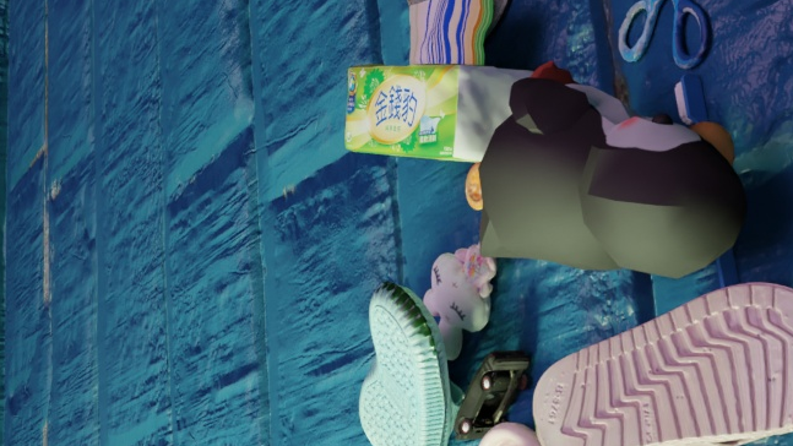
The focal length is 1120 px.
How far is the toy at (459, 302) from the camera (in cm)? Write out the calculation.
Edges: (469, 246), (451, 360)
True span across the line of sight ≈ 10.2 cm
Apparent span = √((469 - 451)² + (360 - 246)²) = 115 px
Depth = focal length · true span / apparent span = 1120 · 10.2 / 115 = 99.3 cm
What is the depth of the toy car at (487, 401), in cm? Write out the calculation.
Edges: (518, 350), (461, 440)
True span across the line of sight ≈ 8.8 cm
Apparent span = √((518 - 461)² + (440 - 350)²) = 107 px
Depth = focal length · true span / apparent span = 1120 · 8.8 / 107 = 92.1 cm
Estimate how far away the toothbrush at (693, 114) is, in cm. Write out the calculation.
Edges: (685, 74), (729, 284)
True span across the line of sight ≈ 14.8 cm
Apparent span = √((729 - 685)² + (284 - 74)²) = 215 px
Depth = focal length · true span / apparent span = 1120 · 14.8 / 215 = 77.1 cm
